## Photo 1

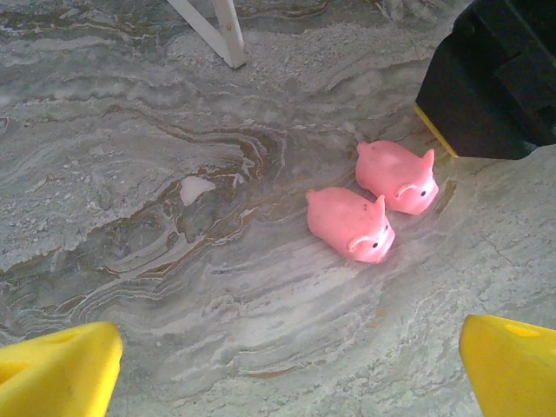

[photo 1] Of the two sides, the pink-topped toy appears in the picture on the right.
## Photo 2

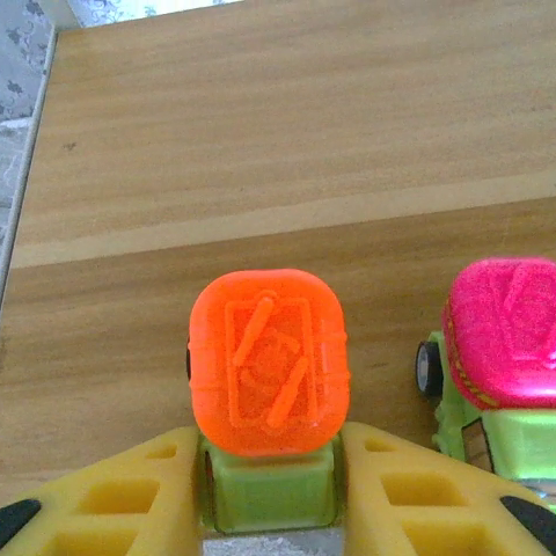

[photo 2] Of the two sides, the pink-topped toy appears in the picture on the right.
